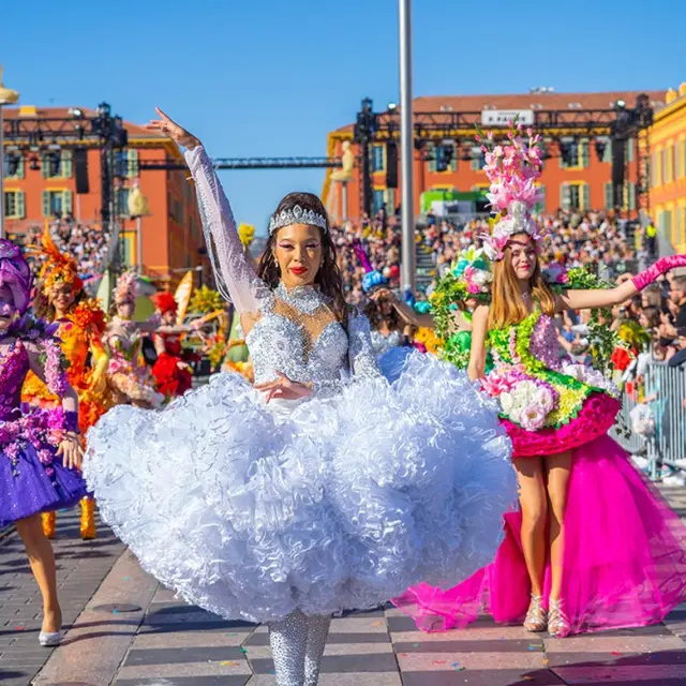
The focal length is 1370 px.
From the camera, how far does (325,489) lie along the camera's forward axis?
4.37 m

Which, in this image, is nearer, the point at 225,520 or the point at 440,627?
the point at 225,520

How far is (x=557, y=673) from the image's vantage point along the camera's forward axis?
18.7ft

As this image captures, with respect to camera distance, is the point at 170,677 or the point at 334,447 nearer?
the point at 334,447

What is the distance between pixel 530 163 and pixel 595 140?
42514 mm

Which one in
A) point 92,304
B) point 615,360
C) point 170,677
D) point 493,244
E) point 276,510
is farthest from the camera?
point 615,360

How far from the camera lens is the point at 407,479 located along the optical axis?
173 inches

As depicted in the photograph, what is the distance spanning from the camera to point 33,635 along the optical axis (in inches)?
265

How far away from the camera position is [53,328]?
669 centimetres

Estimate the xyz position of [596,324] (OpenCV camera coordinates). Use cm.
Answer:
(135, -10, 730)

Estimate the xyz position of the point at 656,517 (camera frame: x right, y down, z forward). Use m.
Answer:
(1.56, 0.86, 6.78)

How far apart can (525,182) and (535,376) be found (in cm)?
110

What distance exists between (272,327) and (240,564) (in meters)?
0.97

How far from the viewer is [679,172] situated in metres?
65.1

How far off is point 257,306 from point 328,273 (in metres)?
0.32

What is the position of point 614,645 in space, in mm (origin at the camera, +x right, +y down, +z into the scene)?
(1230, 1371, 6184)

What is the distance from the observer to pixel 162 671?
593cm

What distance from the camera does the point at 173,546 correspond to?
4.37 metres

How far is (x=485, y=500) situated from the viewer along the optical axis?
4.71m

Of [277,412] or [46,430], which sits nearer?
[277,412]

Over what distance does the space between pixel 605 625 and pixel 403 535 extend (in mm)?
2473

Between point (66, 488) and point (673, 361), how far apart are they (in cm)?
668

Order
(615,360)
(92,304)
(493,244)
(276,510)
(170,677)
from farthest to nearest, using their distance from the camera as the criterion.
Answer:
(615,360) > (92,304) > (493,244) > (170,677) > (276,510)
